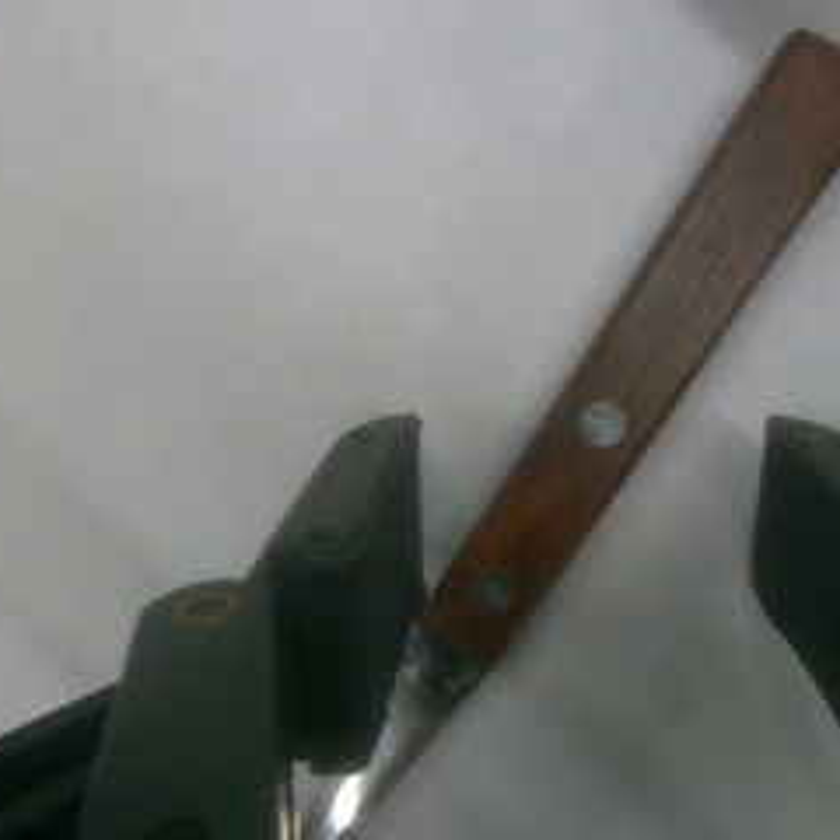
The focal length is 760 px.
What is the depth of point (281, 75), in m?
0.114
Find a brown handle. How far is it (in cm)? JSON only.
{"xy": [813, 103], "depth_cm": 10.2}
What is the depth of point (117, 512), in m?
0.114
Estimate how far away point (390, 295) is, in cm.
11.4
